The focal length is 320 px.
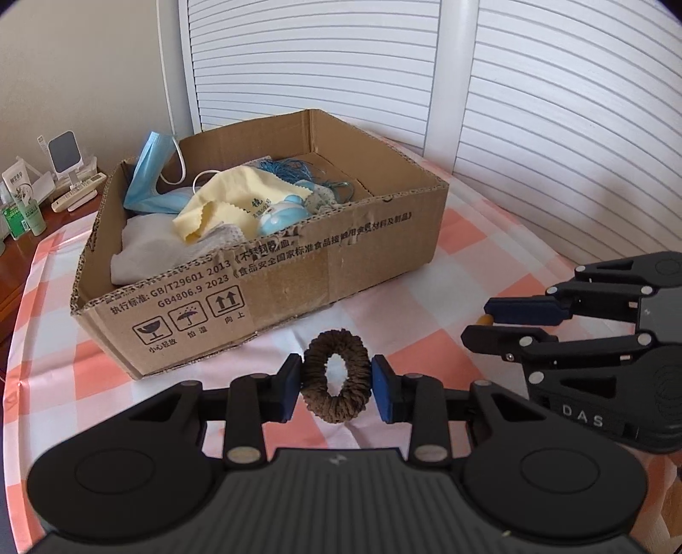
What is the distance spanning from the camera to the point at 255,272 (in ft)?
0.556

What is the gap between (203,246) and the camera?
19.0cm

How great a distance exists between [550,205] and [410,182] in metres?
0.255

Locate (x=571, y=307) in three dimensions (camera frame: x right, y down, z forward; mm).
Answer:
(128, 12, 140)

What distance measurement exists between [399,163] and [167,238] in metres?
0.194

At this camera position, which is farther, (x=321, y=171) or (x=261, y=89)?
(x=261, y=89)

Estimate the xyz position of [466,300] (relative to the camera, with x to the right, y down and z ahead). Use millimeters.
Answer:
(100, 12, 232)

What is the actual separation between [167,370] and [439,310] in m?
0.195

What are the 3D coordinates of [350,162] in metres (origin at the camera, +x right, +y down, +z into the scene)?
(0.013, -0.129, 0.319)

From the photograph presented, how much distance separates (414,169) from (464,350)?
0.138m

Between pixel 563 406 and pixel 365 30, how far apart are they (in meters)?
0.533

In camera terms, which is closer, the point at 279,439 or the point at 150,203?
the point at 279,439

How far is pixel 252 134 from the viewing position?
337 mm

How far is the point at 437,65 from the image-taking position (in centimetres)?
32.8

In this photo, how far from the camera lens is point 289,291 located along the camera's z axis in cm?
19.3

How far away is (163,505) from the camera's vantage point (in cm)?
3.9

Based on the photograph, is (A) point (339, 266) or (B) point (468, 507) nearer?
(B) point (468, 507)

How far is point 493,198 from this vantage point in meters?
0.402

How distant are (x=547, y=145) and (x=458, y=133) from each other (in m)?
0.125

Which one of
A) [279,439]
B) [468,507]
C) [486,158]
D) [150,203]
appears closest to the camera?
[468,507]

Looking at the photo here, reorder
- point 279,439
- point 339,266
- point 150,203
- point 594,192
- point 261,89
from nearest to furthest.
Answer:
point 279,439
point 339,266
point 150,203
point 594,192
point 261,89

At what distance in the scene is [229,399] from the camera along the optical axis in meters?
0.082

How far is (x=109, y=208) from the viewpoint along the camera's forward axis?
0.724 ft
